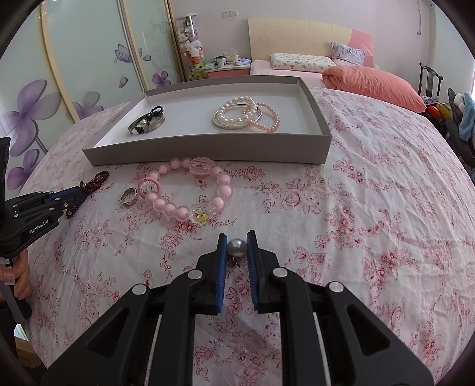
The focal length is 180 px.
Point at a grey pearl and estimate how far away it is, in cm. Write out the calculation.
Pixel: (236, 247)
Edge pixels: (236, 238), (236, 257)
Apparent size = 257 - 238 = 19 px
True size ≈ 1.3 cm
Depth = focal length · true size / apparent size = 180 · 1.3 / 19 = 12.3 cm
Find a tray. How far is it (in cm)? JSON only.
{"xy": [177, 141], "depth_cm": 16.7}
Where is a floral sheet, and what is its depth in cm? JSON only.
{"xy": [381, 219], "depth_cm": 12.1}
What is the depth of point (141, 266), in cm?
12.0
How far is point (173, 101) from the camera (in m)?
0.317
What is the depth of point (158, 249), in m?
0.129
